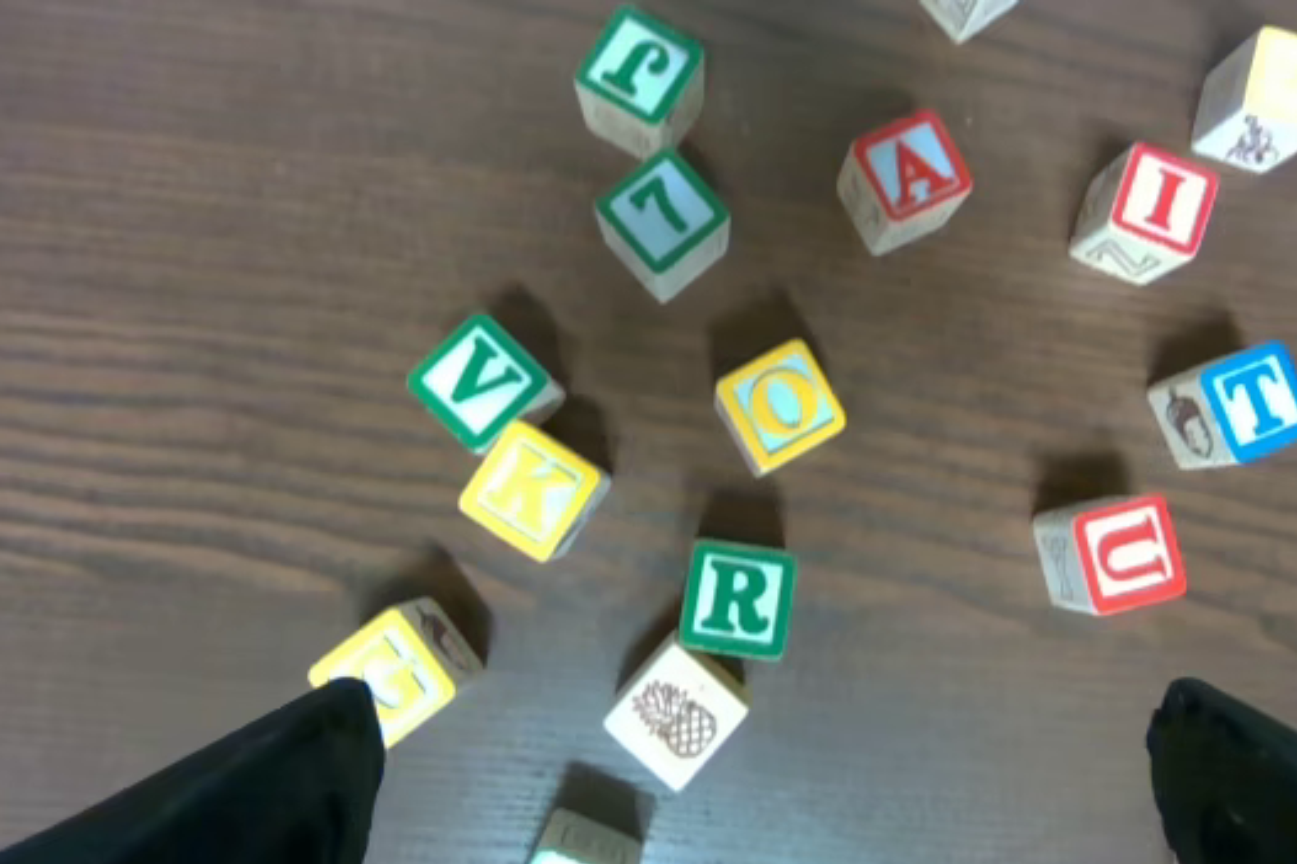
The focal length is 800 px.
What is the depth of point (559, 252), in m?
0.262
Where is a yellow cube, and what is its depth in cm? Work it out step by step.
Position in the image: (778, 404)
Opposite edges: (732, 432), (825, 381)
Size in the image = sqrt((825 - 732)^2 + (432 - 381)^2) = 106 px
True size: about 3.1 cm
Distance = focal length * true size / size in the image = 800 * 3.1 / 106 = 23.4 cm
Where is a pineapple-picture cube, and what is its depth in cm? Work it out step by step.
Position in the image: (680, 712)
Opposite edges: (637, 756), (717, 665)
Size in the image = sqrt((717 - 637)^2 + (756 - 665)^2) = 121 px
True size: about 3.3 cm
Distance = focal length * true size / size in the image = 800 * 3.3 / 121 = 21.8 cm
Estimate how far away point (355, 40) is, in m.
0.264
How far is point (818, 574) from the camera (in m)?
0.258
